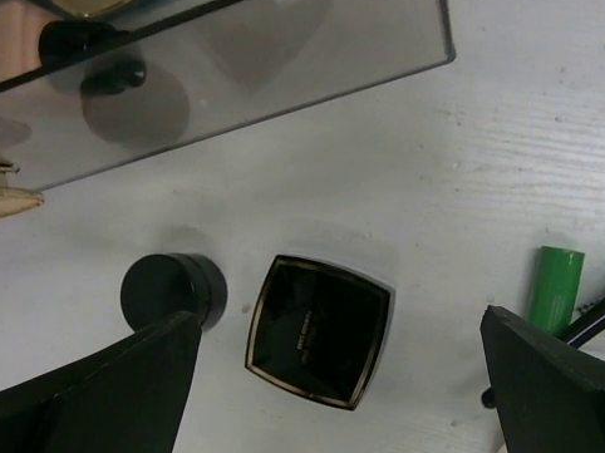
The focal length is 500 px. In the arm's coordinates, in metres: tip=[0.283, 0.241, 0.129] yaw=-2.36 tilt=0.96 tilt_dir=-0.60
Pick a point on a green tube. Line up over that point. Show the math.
Green tube: at (559, 270)
Where the gripper would land: (401, 305)
Offset right in the image ≈ 0.073 m
Offset up in the image ≈ 0.016 m
Image right, in the arm's axes = (cos(yaw), sin(yaw)) = (cos(-2.36), sin(-2.36)) = (-0.710, -0.704)
Image up, in the arm's axes = (-sin(yaw), cos(yaw)) = (0.704, -0.710)
Move = offset right * image right + offset up * image up = 0.073 * (-0.710, -0.704) + 0.016 * (0.704, -0.710) = (-0.041, -0.063) m
Target = tip + move = (0.283, 0.241) + (-0.041, -0.063) = (0.242, 0.178) m
Distance to move = sqrt((-0.041)^2 + (-0.063)^2) = 0.075 m
Lined up already (within 0.02 m)? 0.075 >= 0.02, so no
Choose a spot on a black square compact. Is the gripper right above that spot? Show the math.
Black square compact: at (319, 324)
Where the gripper would land: (401, 305)
Offset right in the image ≈ -0.037 m
Offset up in the image ≈ -0.009 m
Image right, in the arm's axes = (cos(yaw), sin(yaw)) = (cos(-2.36), sin(-2.36)) = (-0.710, -0.704)
Image up, in the arm's axes = (-sin(yaw), cos(yaw)) = (0.704, -0.710)
Move = offset right * image right + offset up * image up = -0.037 * (-0.710, -0.704) + (-0.009) * (0.704, -0.710) = (0.020, 0.032) m
Target = tip + move = (0.283, 0.241) + (0.020, 0.032) = (0.303, 0.273) m
Distance to move = sqrt(0.020^2 + 0.032^2) = 0.038 m
Lined up (within 0.02 m)? 0.038 >= 0.02, so no
